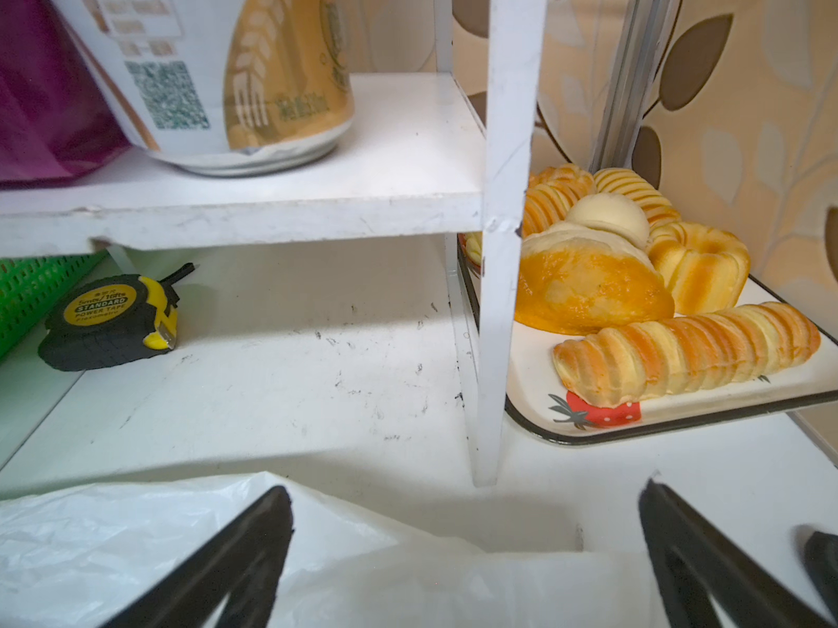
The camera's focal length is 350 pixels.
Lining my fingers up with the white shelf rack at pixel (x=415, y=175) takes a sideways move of 1.4 cm to the left.
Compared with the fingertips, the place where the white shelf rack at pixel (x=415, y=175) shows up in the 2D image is higher.
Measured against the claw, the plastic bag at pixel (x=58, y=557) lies left.
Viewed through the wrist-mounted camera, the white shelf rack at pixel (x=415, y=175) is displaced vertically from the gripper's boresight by 7.2 cm up.
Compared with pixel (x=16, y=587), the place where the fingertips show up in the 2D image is higher.
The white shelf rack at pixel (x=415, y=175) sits 10.6 cm from the camera.
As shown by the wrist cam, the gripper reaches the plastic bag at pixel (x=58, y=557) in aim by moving down.
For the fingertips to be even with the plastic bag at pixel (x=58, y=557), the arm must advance 4.3 cm.
